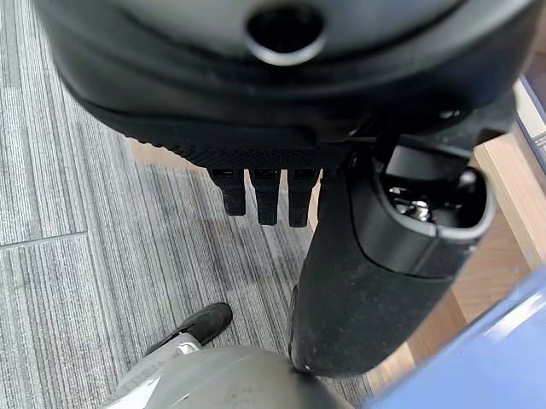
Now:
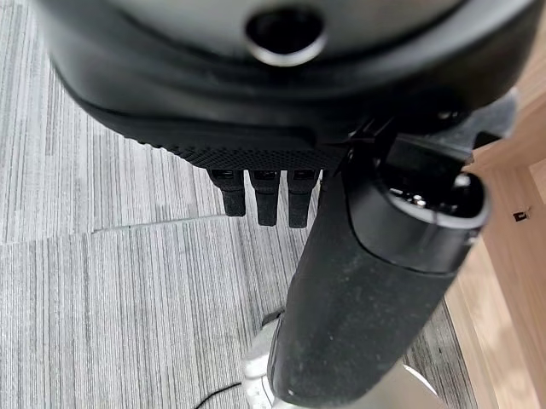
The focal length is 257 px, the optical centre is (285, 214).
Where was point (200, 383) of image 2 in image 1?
out of view
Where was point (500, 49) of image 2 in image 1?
on the gripper
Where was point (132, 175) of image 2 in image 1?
out of view
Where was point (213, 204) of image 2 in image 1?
[64, 221]
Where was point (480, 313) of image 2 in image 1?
hidden
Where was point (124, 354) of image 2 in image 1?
out of view
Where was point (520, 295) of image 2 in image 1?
hidden
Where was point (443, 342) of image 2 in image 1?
hidden
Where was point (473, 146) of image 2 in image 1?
on the gripper
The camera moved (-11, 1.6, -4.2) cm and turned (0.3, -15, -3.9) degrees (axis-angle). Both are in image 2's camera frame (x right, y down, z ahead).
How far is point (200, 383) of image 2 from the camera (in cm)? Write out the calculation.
In image 1: out of view, so can't triangulate
Depth: about 54.4 cm
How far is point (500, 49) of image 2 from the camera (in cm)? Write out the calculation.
In image 1: it moves with the camera, so can't triangulate
Depth: about 4.1 cm
